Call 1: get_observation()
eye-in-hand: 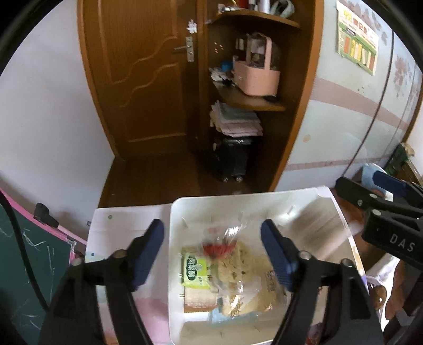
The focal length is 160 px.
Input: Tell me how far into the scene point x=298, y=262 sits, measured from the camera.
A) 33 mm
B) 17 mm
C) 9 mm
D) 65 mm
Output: D
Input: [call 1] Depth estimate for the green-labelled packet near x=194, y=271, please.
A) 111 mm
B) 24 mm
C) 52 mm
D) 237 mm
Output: D
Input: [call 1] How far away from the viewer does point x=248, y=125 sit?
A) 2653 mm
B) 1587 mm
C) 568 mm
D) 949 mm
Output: D
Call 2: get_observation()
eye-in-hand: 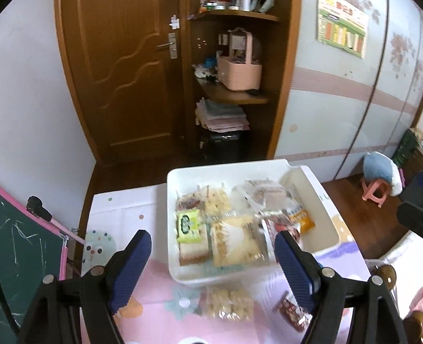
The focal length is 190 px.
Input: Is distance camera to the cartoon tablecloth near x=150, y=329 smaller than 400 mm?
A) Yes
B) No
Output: A
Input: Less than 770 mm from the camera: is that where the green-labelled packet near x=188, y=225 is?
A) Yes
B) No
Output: A
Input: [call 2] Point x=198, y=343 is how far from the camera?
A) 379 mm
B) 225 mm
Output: B
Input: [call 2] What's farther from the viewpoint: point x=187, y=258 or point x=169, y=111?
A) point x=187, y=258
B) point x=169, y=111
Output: B
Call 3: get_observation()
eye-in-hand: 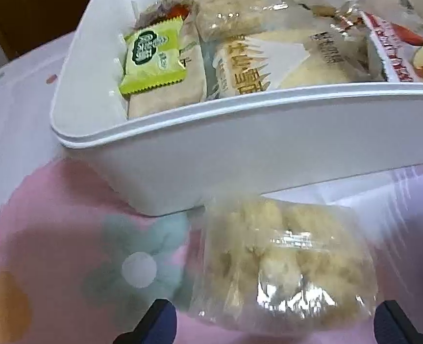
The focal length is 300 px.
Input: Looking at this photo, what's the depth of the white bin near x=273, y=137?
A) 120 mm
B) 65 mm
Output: A
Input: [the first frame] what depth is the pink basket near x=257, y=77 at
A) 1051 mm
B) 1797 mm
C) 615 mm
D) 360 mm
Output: C
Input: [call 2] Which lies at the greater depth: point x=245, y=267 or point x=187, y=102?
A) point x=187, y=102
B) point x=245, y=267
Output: A
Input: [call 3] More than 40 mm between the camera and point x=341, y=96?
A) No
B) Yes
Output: B
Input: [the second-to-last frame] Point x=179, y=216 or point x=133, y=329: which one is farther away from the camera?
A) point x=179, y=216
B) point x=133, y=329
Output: A
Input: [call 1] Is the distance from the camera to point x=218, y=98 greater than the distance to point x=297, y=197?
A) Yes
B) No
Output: A
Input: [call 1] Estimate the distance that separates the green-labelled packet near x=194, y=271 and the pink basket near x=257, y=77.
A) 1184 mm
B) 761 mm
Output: B
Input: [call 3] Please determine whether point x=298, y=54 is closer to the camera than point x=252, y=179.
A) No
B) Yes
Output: A
